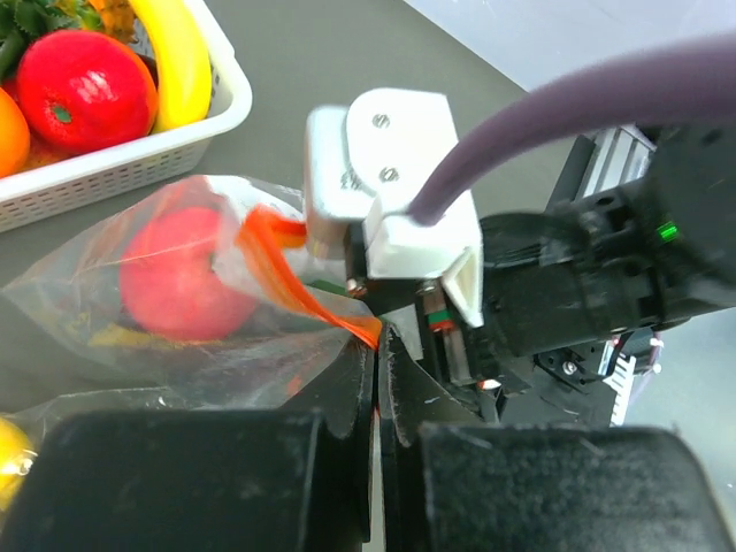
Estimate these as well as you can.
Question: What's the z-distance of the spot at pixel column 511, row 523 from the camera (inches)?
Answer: approx. 1.2 in

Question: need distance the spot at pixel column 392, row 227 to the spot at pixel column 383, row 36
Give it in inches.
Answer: approx. 21.4 in

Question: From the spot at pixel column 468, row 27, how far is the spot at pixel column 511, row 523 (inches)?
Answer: approx. 28.5 in

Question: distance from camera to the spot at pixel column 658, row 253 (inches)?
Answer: approx. 5.9 in

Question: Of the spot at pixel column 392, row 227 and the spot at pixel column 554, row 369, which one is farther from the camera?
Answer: the spot at pixel column 554, row 369

